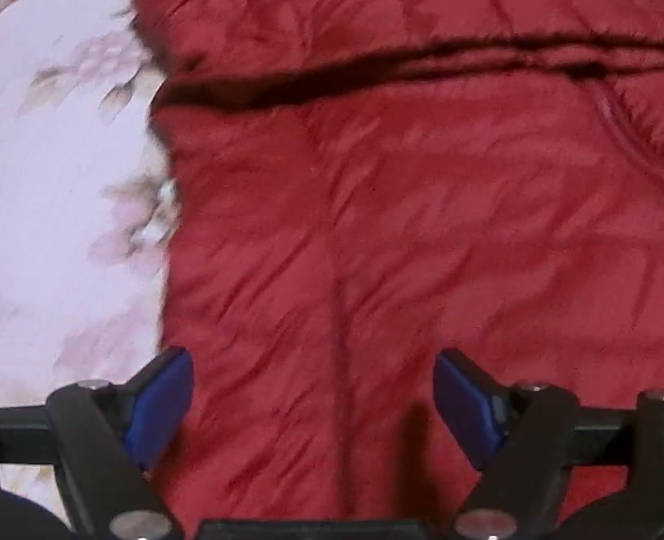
Operator: Is the red padded jacket @ (486, 175) nearer to the camera than the surface at (232, 405), or the other way round?
Robot: the surface at (232, 405)
Operator: what is distance of the surface at (585, 264) to the camera
A rough figure will do.
Robot: 8 inches
Operator: Work out how far the surface at (513, 125) is from the camera's viewpoint. A rough figure will do.
Robot: 10 inches
Operator: The surface at (330, 530): less than 2 inches from camera?
Robot: no
Operator: Please tell me whether the surface at (13, 347) or the surface at (124, 206) is farther from the camera.
Robot: the surface at (124, 206)
